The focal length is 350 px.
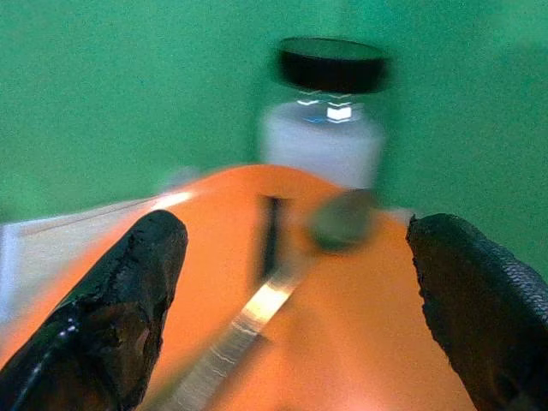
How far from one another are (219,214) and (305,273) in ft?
0.225

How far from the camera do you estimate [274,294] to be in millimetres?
184

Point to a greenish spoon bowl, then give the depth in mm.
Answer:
(342, 217), 220 mm

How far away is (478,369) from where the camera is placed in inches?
2.83

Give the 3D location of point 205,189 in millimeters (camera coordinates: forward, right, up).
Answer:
(234, -46, 8)

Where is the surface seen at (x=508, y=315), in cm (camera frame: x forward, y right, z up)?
(6.3, 4.3, -2.1)

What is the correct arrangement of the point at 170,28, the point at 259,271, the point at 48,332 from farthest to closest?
the point at 170,28, the point at 259,271, the point at 48,332

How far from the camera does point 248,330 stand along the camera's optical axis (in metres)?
0.167

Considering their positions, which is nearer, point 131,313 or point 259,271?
point 131,313

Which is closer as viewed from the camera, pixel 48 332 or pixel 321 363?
pixel 48 332

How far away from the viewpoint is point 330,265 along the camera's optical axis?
0.661ft

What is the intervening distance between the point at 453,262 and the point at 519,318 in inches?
0.77

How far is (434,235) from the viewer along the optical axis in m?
0.087

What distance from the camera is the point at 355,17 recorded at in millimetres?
320

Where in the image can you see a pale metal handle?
(243,324)

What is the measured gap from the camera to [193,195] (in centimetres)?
22.9

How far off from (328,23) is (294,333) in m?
0.276

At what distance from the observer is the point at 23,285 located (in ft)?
0.839

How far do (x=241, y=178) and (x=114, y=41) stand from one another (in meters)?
0.151
